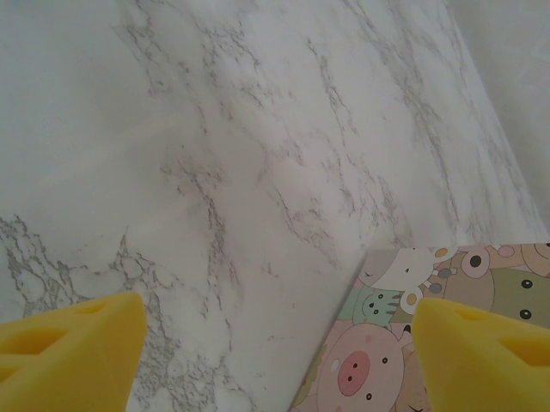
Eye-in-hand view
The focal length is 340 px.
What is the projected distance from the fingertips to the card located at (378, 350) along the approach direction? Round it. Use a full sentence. Looking down the gripper's axis, the fingertips are behind the card located at (378, 350) by 7 cm.
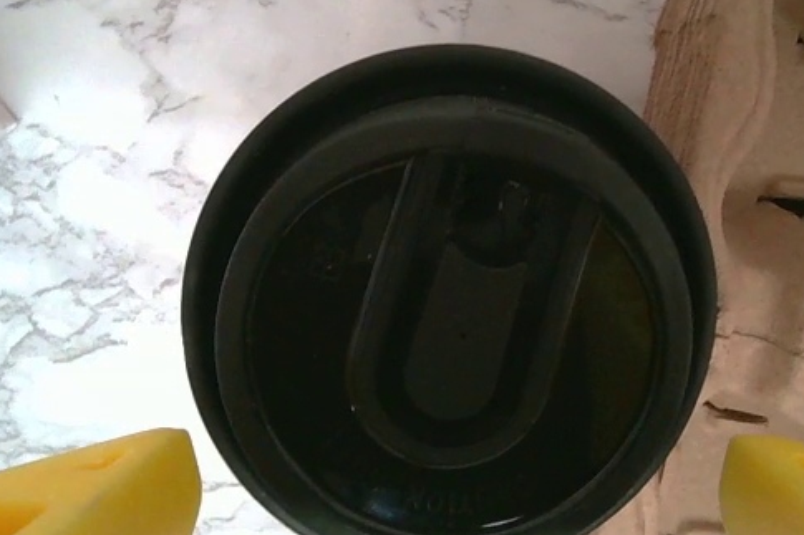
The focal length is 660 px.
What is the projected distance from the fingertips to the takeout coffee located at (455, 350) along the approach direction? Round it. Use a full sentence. Looking down the gripper's axis, the fingertips are behind the takeout coffee located at (455, 350) by 1 cm.
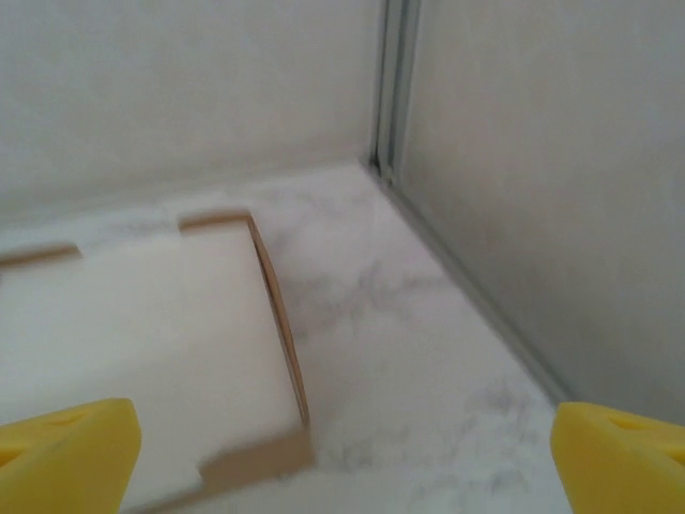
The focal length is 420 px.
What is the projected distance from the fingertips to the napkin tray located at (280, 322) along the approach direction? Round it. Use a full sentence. Looking down the gripper's axis, the fingertips are behind the napkin tray located at (280, 322) by 18 cm.
